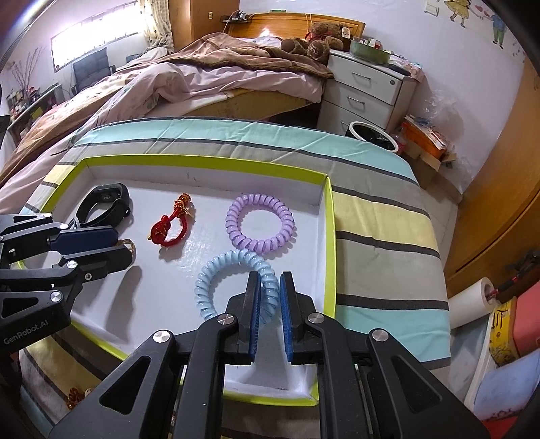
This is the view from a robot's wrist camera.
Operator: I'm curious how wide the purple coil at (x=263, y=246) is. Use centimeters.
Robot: 5.1
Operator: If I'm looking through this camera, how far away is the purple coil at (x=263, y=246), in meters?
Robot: 0.143
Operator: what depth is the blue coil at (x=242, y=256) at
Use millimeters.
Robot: 135
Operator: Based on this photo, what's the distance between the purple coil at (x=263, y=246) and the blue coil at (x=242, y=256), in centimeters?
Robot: 1.7
